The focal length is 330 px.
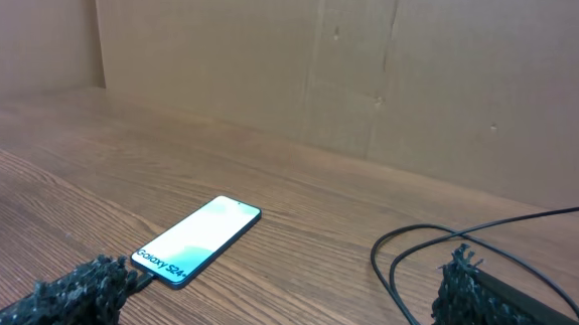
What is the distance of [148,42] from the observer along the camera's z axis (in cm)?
84.3

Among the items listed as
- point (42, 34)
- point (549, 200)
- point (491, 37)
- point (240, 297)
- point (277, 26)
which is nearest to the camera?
point (240, 297)

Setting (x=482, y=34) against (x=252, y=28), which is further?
(x=252, y=28)

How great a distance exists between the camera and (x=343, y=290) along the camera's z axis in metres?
0.345

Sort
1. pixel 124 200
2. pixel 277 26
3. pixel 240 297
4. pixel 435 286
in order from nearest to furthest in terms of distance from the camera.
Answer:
pixel 240 297
pixel 435 286
pixel 124 200
pixel 277 26

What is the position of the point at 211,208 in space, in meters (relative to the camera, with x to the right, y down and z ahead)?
(-0.105, 0.063, 0.444)

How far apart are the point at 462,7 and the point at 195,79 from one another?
23.10 inches

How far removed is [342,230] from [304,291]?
0.120 m

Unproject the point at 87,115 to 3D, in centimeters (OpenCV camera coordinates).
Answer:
(-48.2, -11.3, 76.6)

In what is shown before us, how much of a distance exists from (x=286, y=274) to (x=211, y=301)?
8.4cm

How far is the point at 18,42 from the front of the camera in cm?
83.5

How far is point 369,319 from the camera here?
0.314m

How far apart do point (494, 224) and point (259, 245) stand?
34.5cm

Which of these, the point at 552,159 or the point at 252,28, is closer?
the point at 552,159

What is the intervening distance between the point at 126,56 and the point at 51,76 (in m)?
0.232

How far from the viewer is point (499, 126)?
52.7cm

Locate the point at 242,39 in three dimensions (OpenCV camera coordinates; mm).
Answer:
(-103, -268, 706)

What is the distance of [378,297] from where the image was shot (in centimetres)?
34.0

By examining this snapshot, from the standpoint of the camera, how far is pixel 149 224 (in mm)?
416

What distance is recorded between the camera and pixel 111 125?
0.716 metres

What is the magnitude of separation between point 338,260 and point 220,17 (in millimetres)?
585

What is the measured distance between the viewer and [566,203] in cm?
51.9

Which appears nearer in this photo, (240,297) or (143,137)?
(240,297)
